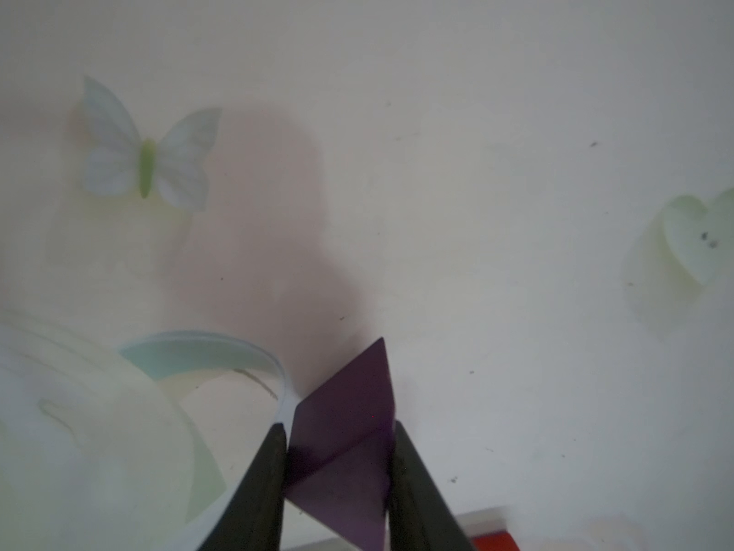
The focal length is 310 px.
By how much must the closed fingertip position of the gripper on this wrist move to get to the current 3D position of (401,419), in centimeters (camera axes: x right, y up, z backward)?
(2.2, -0.5, -2.9)

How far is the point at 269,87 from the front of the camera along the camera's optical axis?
0.10 metres

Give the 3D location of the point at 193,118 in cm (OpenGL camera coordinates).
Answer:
(-5.7, 4.8, -9.4)

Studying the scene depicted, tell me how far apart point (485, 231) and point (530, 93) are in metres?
0.05

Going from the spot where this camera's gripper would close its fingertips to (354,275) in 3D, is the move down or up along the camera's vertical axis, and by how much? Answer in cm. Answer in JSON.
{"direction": "up", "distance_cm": 4.8}

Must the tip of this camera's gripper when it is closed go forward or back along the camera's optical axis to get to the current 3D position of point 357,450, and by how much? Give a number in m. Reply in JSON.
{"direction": "back", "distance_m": 0.019}

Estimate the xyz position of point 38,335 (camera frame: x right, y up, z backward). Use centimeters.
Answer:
(-11.6, -2.0, -9.8)

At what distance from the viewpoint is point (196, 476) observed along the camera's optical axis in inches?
4.59

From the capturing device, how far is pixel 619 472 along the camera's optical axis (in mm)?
148

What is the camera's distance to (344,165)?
105mm

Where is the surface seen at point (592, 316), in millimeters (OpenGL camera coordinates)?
(88, -15, -131)

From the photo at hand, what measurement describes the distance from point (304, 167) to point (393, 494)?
0.307 feet

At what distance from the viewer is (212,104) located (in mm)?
94

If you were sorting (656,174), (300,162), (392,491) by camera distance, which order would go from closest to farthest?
(392,491) < (300,162) < (656,174)

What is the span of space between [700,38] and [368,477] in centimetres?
17.4

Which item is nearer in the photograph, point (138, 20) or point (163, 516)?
point (138, 20)

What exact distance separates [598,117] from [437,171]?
60mm

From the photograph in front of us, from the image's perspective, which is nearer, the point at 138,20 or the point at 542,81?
the point at 138,20

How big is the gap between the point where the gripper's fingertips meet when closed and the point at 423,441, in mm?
48

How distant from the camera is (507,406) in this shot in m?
0.13

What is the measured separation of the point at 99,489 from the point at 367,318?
0.12m

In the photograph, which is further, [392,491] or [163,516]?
[163,516]

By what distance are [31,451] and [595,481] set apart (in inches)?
8.97

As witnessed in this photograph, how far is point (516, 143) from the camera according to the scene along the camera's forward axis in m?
0.11

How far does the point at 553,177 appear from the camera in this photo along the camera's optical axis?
11.8 centimetres

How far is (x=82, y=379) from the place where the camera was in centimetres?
10.3

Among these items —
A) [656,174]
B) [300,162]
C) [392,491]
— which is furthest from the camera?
[656,174]
